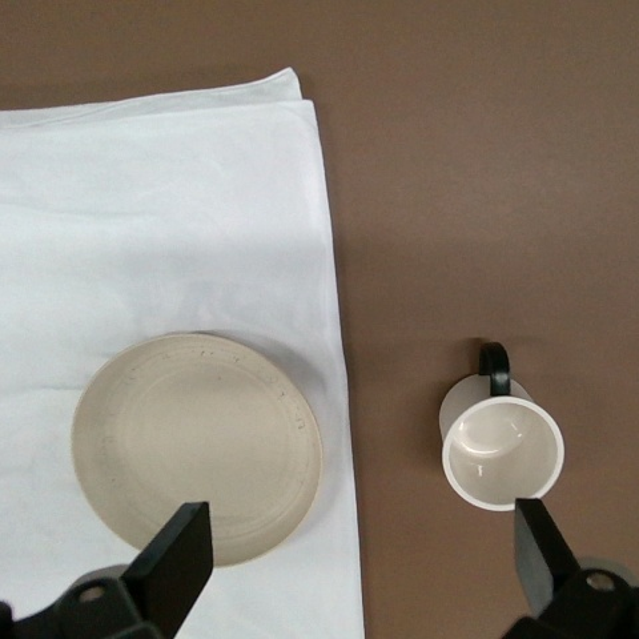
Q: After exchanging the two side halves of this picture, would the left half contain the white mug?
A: yes
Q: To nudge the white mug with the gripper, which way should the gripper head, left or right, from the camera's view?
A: right
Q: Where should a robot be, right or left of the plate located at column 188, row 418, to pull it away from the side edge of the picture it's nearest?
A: right
